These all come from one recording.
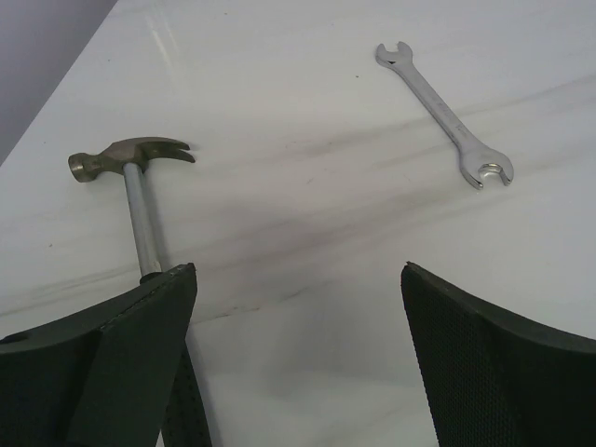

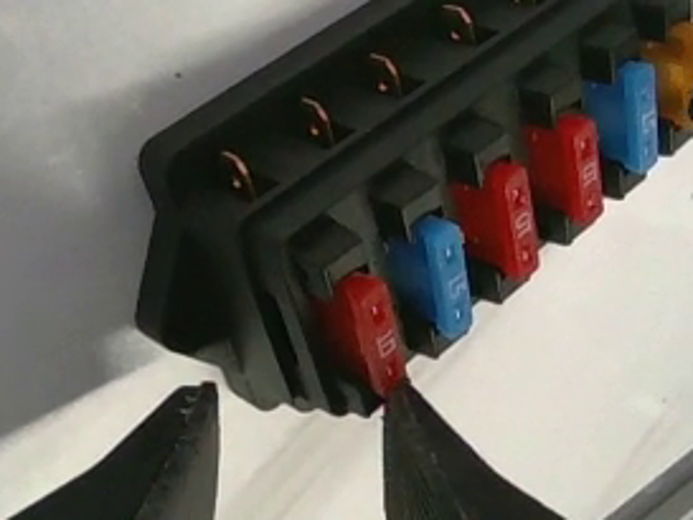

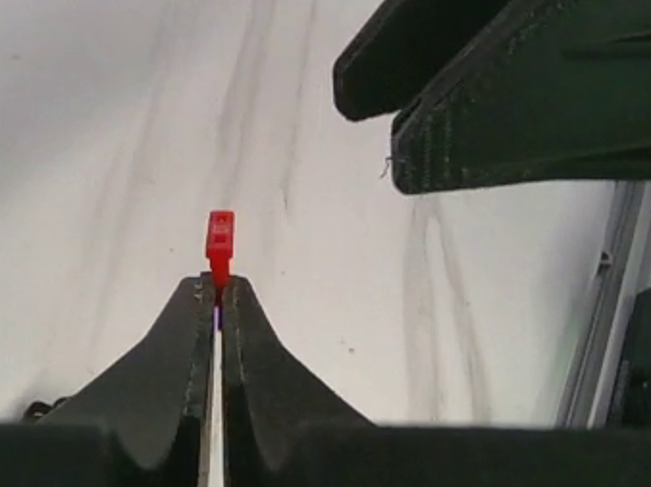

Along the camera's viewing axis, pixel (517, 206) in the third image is 52.9 centimeters out.
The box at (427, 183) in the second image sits 13.4 centimeters from the camera.
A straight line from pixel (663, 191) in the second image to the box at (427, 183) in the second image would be 13.5 centimeters long.
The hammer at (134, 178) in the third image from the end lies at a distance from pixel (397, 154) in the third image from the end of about 17.8 centimeters.
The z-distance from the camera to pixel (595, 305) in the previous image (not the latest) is 24.8 centimeters.
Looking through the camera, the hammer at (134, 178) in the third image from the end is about 24.1 centimeters away.
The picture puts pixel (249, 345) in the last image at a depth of 10.7 centimeters.
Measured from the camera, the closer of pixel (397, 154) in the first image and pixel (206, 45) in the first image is pixel (397, 154) in the first image.
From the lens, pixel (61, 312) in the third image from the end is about 21.1 centimeters away.
